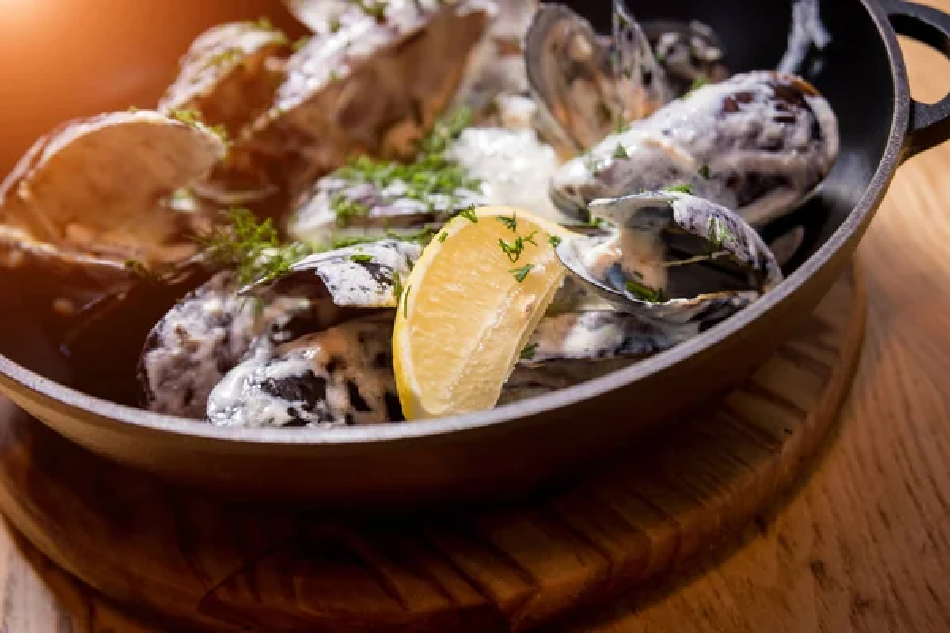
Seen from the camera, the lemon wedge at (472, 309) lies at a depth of 11.5 inches.
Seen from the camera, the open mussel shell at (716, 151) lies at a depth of 13.2 inches.
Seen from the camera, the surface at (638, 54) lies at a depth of 14.7 inches.
